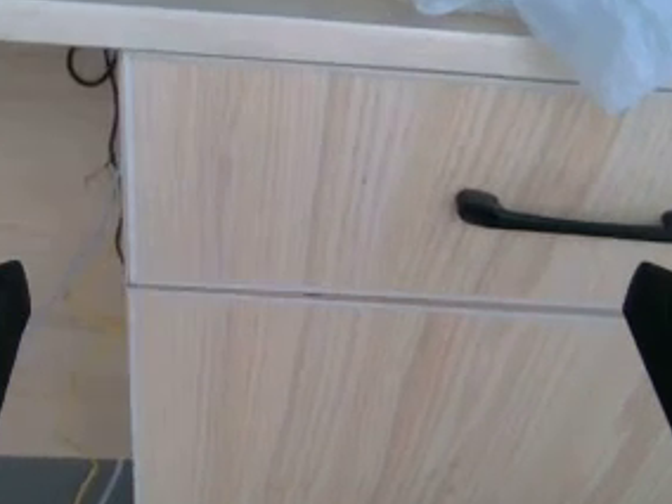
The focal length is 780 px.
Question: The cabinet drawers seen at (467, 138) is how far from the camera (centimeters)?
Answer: Roughly 39.0 cm from the viewpoint.

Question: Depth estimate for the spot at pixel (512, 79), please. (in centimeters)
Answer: 37.3 cm.

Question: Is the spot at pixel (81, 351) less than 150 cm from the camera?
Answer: Yes

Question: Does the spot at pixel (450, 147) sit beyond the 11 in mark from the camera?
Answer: Yes

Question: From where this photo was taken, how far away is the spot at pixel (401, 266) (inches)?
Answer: Roughly 17.0 in from the viewpoint.

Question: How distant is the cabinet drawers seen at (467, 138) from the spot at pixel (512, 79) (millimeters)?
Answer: Roughly 35 mm in a straight line.

